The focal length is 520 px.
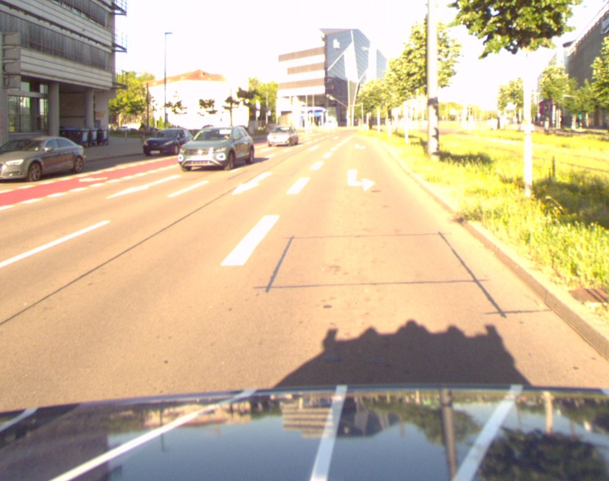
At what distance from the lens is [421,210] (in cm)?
932

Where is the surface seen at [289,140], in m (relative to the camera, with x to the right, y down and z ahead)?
(-0.89, -6.84, 34.90)

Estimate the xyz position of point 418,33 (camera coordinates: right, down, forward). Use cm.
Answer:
(428, -757, 1775)

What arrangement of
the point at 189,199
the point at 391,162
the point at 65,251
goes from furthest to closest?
the point at 391,162, the point at 189,199, the point at 65,251

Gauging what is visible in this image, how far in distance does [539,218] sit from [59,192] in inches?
492

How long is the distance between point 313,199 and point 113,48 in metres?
40.2

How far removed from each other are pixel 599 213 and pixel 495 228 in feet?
10.8

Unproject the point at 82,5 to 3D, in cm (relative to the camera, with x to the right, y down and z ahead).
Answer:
(-1515, -1602, 3413)

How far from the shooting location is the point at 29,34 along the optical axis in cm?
2776

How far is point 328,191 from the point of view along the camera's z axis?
1245cm

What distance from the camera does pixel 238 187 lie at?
46.1 feet

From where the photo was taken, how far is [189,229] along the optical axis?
29.0 ft

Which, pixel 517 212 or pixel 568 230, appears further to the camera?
pixel 517 212

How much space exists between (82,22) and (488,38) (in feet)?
111

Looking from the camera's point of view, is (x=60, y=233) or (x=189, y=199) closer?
(x=60, y=233)

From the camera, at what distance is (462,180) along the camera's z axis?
12.0 metres

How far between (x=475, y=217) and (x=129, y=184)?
38.9 ft

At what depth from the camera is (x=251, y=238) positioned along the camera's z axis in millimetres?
7863

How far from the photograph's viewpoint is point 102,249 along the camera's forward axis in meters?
7.71

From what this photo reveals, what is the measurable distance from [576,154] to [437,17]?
40.6 feet

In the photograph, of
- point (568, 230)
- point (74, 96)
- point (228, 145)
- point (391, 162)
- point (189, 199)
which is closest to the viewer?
point (568, 230)

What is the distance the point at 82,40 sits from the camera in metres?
34.5

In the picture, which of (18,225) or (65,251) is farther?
(18,225)
